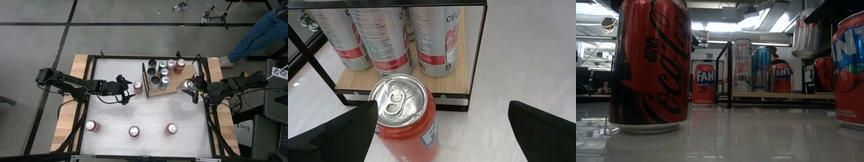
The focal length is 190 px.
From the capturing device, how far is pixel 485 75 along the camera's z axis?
328 millimetres

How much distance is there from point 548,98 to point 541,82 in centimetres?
3.1

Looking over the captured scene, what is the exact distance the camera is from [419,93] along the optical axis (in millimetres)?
165

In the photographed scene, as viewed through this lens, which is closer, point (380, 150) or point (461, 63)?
point (380, 150)

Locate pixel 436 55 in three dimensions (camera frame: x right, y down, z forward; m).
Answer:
(0.005, -0.032, 0.235)

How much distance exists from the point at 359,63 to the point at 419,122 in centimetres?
16.3

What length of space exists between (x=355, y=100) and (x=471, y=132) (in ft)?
0.611

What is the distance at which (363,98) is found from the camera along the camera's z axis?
29.2 centimetres

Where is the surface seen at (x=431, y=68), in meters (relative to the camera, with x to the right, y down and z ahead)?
(-0.001, -0.017, 0.256)

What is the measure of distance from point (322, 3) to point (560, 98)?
0.337 meters

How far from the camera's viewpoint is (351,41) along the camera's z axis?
243 mm

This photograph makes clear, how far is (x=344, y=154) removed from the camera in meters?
0.072

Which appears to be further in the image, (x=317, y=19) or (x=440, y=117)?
(x=440, y=117)

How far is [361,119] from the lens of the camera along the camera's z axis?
8.4cm

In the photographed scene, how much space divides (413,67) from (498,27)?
0.233m

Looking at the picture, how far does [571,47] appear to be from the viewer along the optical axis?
35.6cm

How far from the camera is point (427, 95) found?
0.166m

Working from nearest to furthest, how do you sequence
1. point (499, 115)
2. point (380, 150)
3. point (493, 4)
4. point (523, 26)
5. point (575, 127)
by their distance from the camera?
point (575, 127), point (380, 150), point (499, 115), point (523, 26), point (493, 4)

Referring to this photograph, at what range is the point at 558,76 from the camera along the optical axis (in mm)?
319

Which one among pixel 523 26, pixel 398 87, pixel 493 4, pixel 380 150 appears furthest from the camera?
pixel 493 4

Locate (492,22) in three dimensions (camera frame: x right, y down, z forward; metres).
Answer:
(0.134, -0.129, 0.416)

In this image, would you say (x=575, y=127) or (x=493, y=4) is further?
(x=493, y=4)

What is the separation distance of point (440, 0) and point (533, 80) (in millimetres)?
241
